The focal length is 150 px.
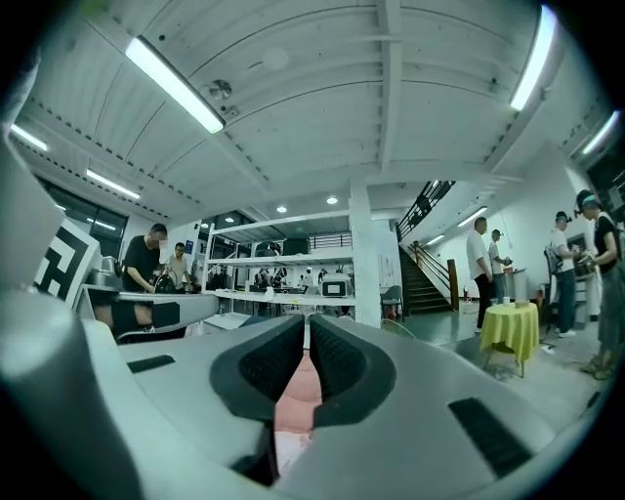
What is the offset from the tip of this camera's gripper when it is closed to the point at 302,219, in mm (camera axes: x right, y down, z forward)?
(-92, -341, 1405)

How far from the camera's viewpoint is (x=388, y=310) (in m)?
2.915

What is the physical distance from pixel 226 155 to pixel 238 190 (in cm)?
109.2

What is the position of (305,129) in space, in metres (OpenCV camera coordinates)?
(-0.077, -1.376, 1.458)

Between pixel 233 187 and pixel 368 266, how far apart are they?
2.620 m

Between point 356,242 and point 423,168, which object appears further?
point 423,168

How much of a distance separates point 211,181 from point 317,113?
2098 mm

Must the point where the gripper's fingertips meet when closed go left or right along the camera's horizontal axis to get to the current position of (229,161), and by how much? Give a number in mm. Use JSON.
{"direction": "left", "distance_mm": 1219}

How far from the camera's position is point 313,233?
199.8 cm

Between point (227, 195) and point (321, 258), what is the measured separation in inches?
99.35

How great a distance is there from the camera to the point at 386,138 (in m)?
1.329

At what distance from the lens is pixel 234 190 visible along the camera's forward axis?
2.552 meters

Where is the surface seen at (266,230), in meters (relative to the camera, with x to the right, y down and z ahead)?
(-0.579, -0.203, 1.818)

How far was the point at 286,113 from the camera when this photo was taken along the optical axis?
124.4 cm

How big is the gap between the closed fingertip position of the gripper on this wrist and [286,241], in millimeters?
1440

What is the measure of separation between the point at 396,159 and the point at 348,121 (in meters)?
0.995

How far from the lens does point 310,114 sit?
1.271 meters

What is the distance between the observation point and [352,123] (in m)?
1.361

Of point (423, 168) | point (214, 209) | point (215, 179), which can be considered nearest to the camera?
point (423, 168)

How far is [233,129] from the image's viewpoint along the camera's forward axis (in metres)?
1.334

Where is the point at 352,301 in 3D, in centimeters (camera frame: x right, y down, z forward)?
(33.9, 45.8, 117.8)

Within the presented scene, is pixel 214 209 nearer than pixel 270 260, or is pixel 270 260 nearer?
pixel 270 260

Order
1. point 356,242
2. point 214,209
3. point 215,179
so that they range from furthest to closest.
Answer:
1. point 214,209
2. point 215,179
3. point 356,242

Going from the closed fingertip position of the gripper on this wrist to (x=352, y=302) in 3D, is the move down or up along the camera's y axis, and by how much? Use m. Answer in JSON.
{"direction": "down", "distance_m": 0.413}

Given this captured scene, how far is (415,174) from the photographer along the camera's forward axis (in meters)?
1.794

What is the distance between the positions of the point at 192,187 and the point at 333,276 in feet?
9.822

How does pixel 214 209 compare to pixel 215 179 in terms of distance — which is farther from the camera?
pixel 214 209
